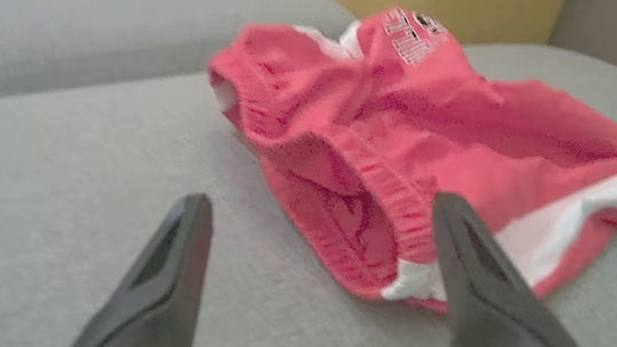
what depth is the spot at pixel (451, 146) at

0.282 meters

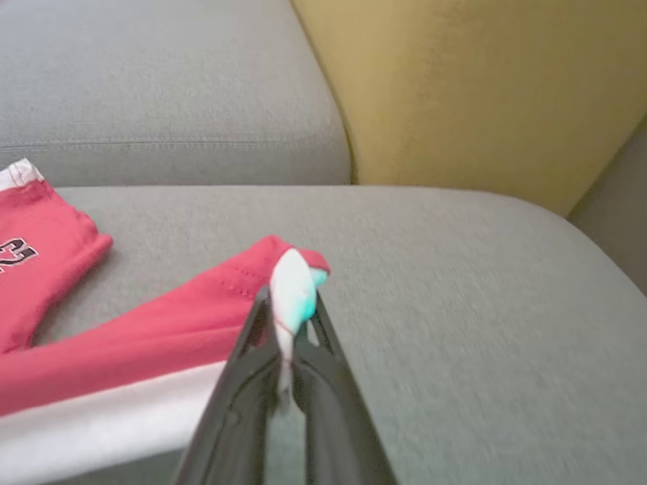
what depth is the spot at pixel (491, 58) at

0.392 meters

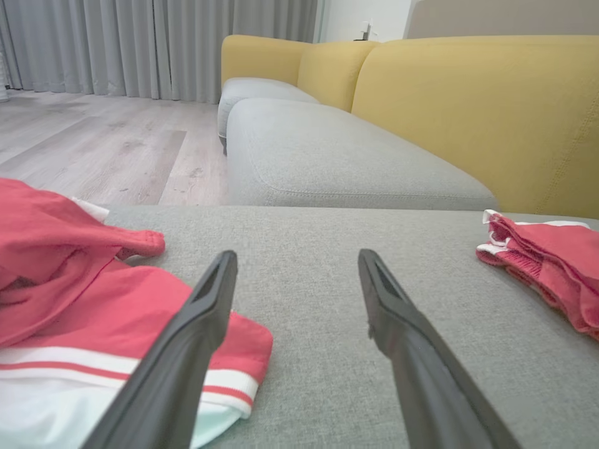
what depth is the spot at pixel (25, 51) at

2.756 meters

